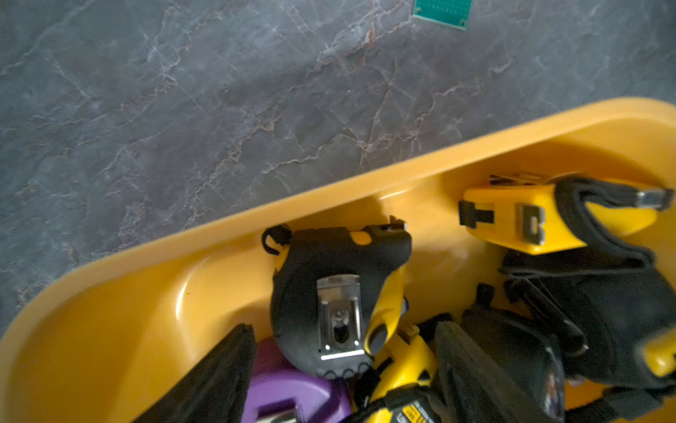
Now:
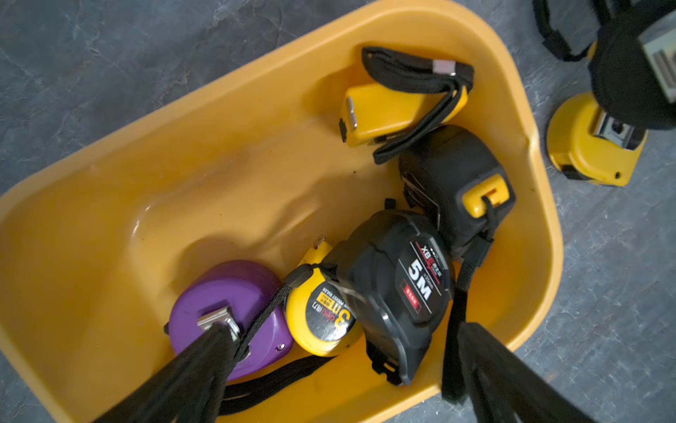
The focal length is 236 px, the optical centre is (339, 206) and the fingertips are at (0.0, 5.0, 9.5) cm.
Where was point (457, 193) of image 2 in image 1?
[638, 342]
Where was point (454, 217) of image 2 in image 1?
[619, 362]
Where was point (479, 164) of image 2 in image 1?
[664, 306]
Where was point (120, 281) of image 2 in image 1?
[159, 340]
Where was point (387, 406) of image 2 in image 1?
out of view
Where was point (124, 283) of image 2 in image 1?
[163, 343]
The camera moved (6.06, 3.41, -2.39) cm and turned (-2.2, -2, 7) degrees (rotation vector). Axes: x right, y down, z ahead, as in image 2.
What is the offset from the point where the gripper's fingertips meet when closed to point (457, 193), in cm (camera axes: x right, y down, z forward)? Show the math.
Same point in image 1: (638, 342)
Lens distortion: small
With the camera's turn undone = (638, 342) rotated by (2.2, 2, -7) degrees = (669, 298)
Shift in x = 669 − 457 = 212 px
Pixels from centre = 669 − 339 = 330 px
Depth = (focal length × move right − pixels from centre × move ahead) ÷ shift = (236 × 6.06 − 330 × (-2.39)) ÷ 212 = (1430.16 − (-788.7)) ÷ 212 = 2218.86 ÷ 212 = 10.5 cm
Right of the camera = (x − centre x) × depth ÷ focal length = (457 − 339) × 10.5 ÷ 236 = 5.2 cm
Down from the camera = (y − centre y) × depth ÷ focal length = (193 − 206) × 10.5 ÷ 236 = -0.6 cm
From the fingertips = (right, down, depth) − fingertips = (5.2, -0.6, 10.5) − (0.0, 5.0, 9.5) = (5.2, -5.6, 1.0) cm
If I closed now, would that point be between the fingertips? no
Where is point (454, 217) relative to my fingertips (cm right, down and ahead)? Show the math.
Same point in image 1: (619, 362)
Lens distortion: small
With the camera's turn undone = (619, 362) rotated by (2.2, 2, -7) degrees = (650, 320)
Shift in x = 650 − 454 = 196 px
Pixels from centre = 650 − 339 = 311 px
Depth = (focal length × move right − pixels from centre × move ahead) ÷ shift = (236 × 6.06 − 311 × (-2.39)) ÷ 196 = (1430.16 − (-743.29)) ÷ 196 = 2173.45 ÷ 196 = 11.1 cm
Right of the camera = (x − centre x) × depth ÷ focal length = (454 − 339) × 11.1 ÷ 236 = 5.4 cm
Down from the camera = (y − centre y) × depth ÷ focal length = (217 − 206) × 11.1 ÷ 236 = 0.5 cm
From the fingertips = (right, down, depth) − fingertips = (5.4, 0.5, 11.1) − (0.0, 5.0, 9.5) = (5.4, -4.5, 1.6) cm
If I closed now, would that point be between the fingertips? no
